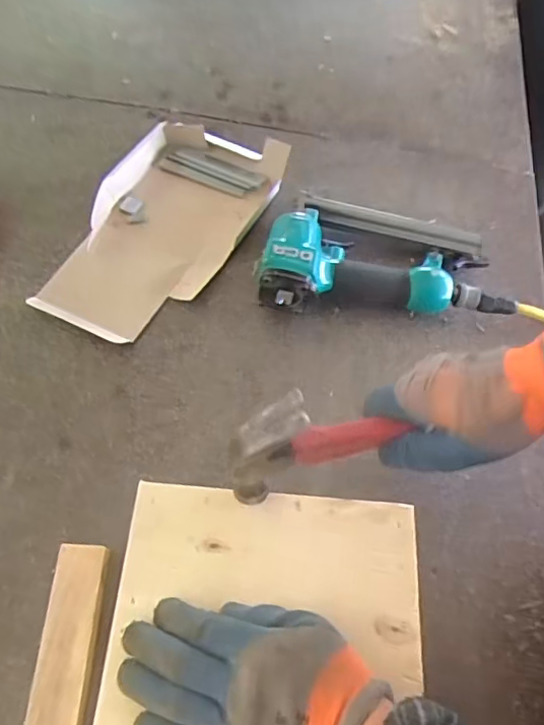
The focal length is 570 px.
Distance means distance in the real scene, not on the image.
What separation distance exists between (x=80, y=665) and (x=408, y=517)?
0.275 metres

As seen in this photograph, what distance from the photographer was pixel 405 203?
0.686 meters

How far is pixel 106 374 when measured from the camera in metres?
0.545

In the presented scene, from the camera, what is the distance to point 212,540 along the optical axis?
453 mm

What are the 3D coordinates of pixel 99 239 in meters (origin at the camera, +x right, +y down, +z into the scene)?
(-0.189, -0.135, 0.620)

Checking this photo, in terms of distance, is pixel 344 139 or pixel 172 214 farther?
pixel 344 139

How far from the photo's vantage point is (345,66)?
813 millimetres

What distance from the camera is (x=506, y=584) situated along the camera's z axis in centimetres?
47.4

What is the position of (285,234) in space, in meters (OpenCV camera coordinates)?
(0.014, -0.129, 0.568)

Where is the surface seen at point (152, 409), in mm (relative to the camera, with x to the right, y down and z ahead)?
(-112, 44, 532)

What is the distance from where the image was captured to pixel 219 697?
1.200 ft

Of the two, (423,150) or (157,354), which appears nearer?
(157,354)

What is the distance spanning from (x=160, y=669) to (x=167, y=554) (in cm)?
8.6

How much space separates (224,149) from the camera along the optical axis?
0.683 m

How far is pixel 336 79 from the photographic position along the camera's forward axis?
79.6 centimetres

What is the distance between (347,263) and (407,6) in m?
0.552

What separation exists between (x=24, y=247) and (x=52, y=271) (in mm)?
44

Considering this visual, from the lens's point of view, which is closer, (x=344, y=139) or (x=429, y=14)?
(x=344, y=139)

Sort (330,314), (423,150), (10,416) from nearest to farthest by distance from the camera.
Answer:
1. (10,416)
2. (330,314)
3. (423,150)

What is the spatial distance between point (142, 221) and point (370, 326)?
0.279 m

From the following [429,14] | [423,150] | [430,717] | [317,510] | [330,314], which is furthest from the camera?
[429,14]

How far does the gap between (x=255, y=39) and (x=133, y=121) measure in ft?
0.795

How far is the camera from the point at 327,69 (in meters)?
0.802
